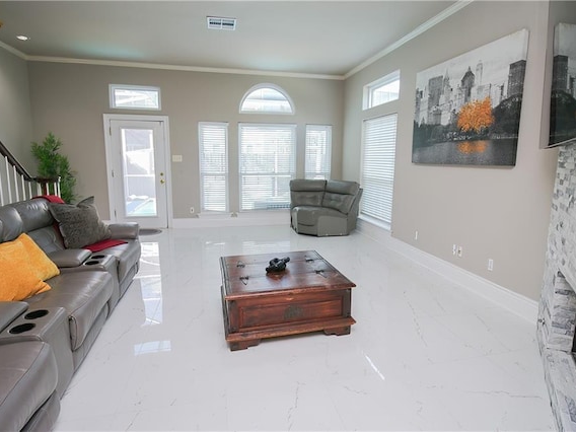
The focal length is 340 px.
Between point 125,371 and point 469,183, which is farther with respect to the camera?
point 469,183

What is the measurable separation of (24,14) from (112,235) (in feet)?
9.03

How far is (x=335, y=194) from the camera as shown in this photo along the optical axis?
6.21 meters

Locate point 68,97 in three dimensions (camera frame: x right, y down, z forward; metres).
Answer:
(-3.71, -2.00, 5.73)

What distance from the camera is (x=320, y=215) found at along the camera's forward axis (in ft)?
18.8

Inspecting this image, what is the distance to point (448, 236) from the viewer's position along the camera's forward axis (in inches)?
151

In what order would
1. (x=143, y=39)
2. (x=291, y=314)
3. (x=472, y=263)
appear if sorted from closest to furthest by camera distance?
(x=291, y=314) < (x=472, y=263) < (x=143, y=39)

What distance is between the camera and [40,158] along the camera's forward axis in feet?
17.9

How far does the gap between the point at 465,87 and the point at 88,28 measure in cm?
453

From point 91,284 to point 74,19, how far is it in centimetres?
343

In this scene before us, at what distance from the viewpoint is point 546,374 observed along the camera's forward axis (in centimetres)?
204

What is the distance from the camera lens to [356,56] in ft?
17.7

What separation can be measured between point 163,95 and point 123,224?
3186 millimetres

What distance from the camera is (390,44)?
15.7 ft

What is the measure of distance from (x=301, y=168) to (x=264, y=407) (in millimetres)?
5470

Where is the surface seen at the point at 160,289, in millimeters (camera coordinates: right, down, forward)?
(-1286, 743, 3422)

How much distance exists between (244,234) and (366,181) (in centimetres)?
238

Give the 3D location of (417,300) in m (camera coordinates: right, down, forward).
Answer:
(1.22, 0.80, 3.19)

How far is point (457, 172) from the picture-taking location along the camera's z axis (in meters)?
3.64

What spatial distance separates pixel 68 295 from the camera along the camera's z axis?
6.96 feet

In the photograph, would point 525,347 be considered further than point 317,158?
No

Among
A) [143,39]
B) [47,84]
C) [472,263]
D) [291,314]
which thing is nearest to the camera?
[291,314]
